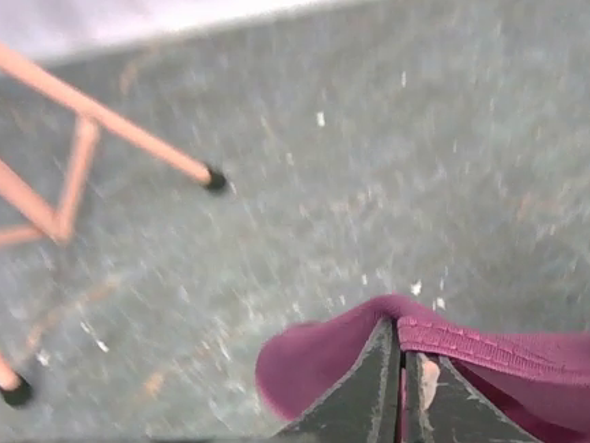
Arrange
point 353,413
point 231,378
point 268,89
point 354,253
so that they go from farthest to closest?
point 268,89 > point 354,253 > point 231,378 > point 353,413

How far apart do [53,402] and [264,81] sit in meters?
0.35

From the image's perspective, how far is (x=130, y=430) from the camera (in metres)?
0.49

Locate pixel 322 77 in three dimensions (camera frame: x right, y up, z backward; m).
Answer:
(0.032, 0.149, -0.628)

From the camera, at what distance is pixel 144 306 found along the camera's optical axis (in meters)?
0.54

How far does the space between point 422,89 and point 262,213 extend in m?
0.21

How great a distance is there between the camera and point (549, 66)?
59.9 centimetres

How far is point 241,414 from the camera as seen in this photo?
1.567 feet

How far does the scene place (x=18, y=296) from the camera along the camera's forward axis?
55.7 cm

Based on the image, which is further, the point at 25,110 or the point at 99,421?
the point at 25,110

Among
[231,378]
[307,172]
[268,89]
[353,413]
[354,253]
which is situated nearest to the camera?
[353,413]

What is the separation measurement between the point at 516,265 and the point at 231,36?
39.2 centimetres

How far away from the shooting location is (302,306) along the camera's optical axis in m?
0.51

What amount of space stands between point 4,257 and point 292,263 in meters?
0.26

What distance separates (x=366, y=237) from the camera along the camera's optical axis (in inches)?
21.06

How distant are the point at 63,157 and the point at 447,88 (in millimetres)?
383

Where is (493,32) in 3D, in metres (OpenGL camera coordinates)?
(0.217, 0.208, -0.630)

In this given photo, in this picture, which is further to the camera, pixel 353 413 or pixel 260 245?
pixel 260 245

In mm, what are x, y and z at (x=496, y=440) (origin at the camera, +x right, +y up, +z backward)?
(26, -29, -72)

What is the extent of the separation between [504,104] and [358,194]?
0.18 m

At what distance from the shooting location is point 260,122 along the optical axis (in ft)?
2.01

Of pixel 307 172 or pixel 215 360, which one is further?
pixel 307 172

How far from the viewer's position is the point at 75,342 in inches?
20.81
